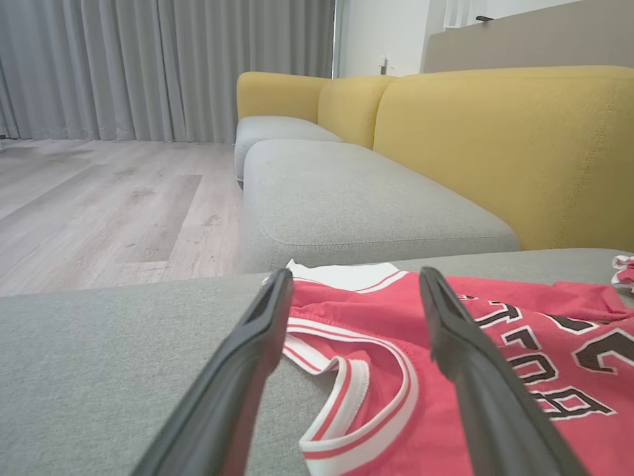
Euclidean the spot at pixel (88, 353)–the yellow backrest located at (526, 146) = 0.83 m
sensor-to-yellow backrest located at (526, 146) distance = 0.68 m
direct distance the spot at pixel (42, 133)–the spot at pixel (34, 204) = 2.02 m
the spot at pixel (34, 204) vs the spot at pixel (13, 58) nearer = the spot at pixel (34, 204)
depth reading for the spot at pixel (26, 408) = 0.20 m
